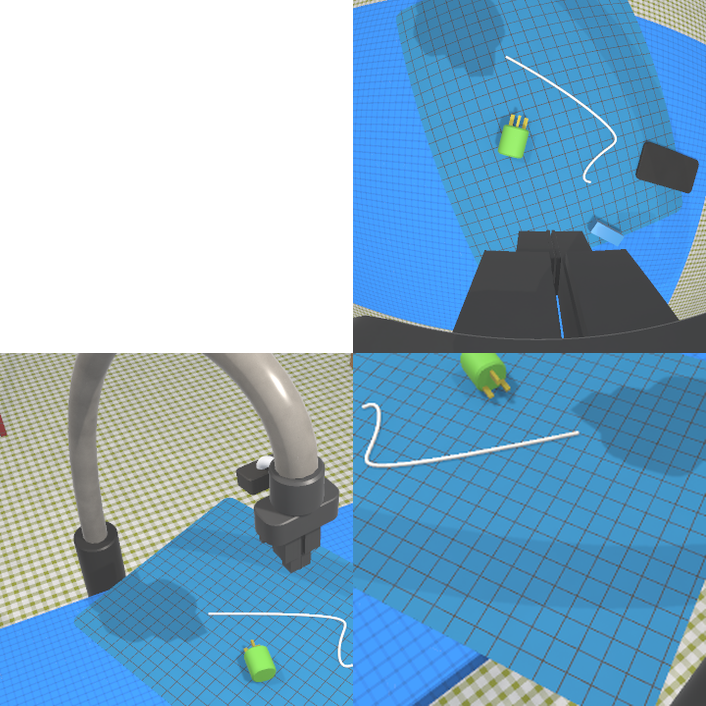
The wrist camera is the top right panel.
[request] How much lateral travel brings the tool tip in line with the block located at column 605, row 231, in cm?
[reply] right: 12.7 cm
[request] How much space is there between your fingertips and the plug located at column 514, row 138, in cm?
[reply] 25.1 cm
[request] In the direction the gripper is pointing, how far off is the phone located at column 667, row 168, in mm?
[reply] 291 mm
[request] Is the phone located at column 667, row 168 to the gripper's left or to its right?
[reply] right
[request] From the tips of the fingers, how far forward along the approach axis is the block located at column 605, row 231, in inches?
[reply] 10.8 in
